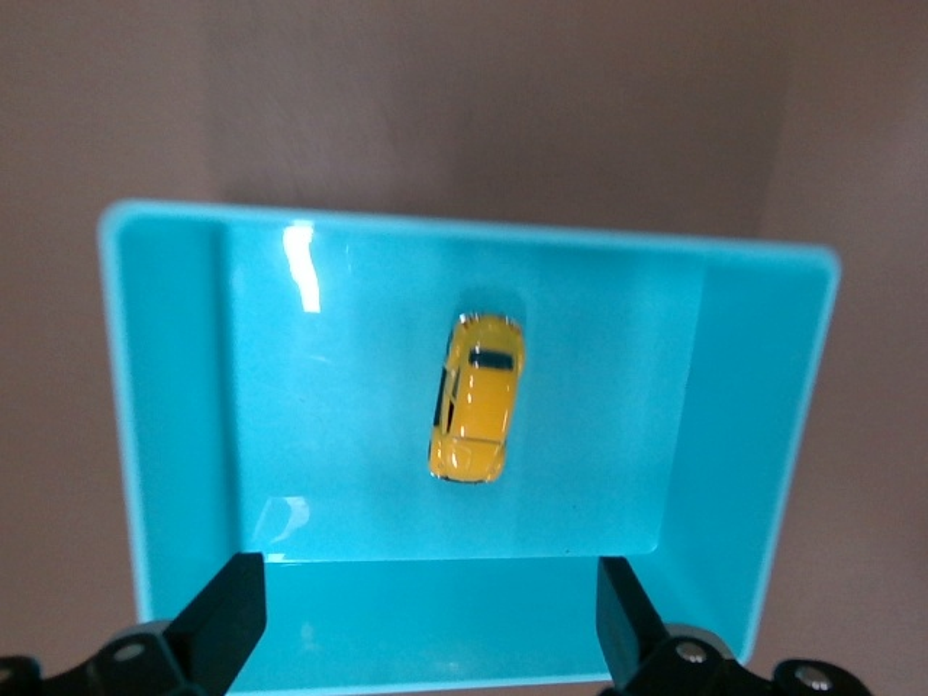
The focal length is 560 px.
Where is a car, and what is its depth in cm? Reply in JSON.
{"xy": [476, 396], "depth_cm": 27.9}
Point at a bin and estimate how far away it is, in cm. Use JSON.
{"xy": [168, 435], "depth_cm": 24.4}
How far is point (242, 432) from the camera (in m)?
0.301
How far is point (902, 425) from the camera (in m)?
0.350
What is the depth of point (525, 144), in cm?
27.5
